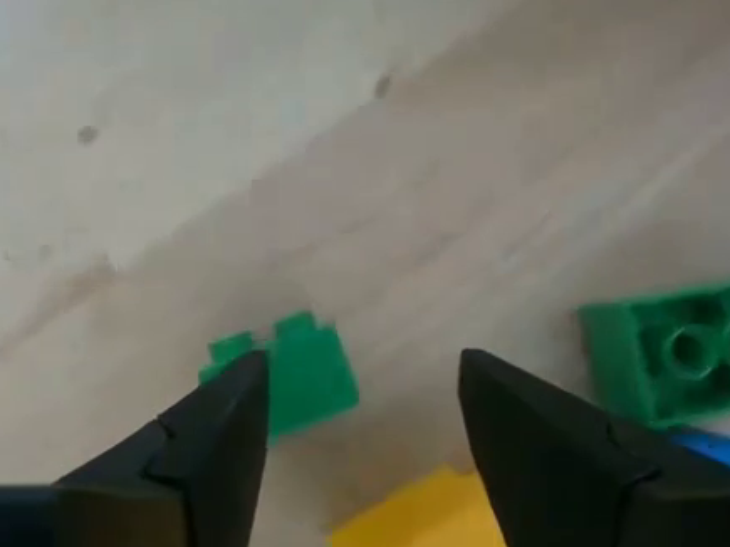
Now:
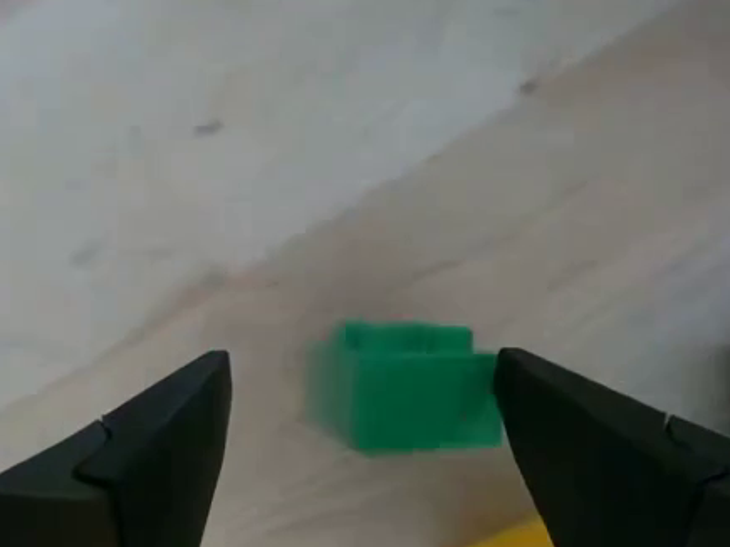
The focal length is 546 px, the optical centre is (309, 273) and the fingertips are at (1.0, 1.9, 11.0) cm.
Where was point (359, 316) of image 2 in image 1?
[234, 303]
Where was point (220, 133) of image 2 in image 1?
[96, 140]
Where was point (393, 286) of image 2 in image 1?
[265, 272]
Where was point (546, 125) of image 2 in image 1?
[399, 119]
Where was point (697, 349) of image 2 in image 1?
[544, 314]
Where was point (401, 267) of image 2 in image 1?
[272, 251]
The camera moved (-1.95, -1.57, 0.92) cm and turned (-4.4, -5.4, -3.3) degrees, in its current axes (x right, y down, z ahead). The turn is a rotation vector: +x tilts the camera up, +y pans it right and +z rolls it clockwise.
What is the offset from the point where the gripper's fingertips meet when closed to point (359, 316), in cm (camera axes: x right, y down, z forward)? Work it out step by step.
Same point in image 1: (234, 303)
Lens distortion: small
Without the rotation = (234, 303) rotated by (4.4, 5.4, 3.3) degrees = (286, 258)
Parallax in x = 286 - 359 = -73 px
Pixels from centre = 286 - 309 = -23 px
Depth = (focal length * move right - pixels from centre * move ahead) / parallax = (546 * (-1.95) - (-23) * 0.92) / (-73) = (-1064.7 - (-21.16)) / (-73) = -1043.54 / (-73) = 14.3 cm
Right of the camera = (x - centre x) * depth / focal length = (359 - 309) * 14.3 / 546 = 1.3 cm
Down from the camera = (y - centre y) * depth / focal length = (316 - 273) * 14.3 / 546 = 1.1 cm
Offset = (right, down, depth) - fingertips = (1.3, 1.1, 14.3) - (1.0, 1.9, 11.0) = (0.3, -0.8, 3.3) cm
Between the fingers? no
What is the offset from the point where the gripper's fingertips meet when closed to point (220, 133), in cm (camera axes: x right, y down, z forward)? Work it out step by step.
Same point in image 1: (96, 140)
Lens distortion: small
Without the rotation = (96, 140) rotated by (4.4, 5.4, 3.3) degrees = (158, 89)
Parallax in x = 158 - 220 = -62 px
Pixels from centre = 158 - 309 = -151 px
Depth = (focal length * move right - pixels from centre * move ahead) / parallax = (546 * (-1.95) - (-151) * 0.92) / (-62) = (-1064.7 - (-138.92)) / (-62) = -925.78 / (-62) = 14.9 cm
Right of the camera = (x - centre x) * depth / focal length = (220 - 309) * 14.9 / 546 = -2.4 cm
Down from the camera = (y - centre y) * depth / focal length = (133 - 273) * 14.9 / 546 = -3.8 cm
Offset = (right, down, depth) - fingertips = (-2.4, -3.8, 14.9) - (1.0, 1.9, 11.0) = (-3.4, -5.7, 3.9) cm
Between the fingers? no
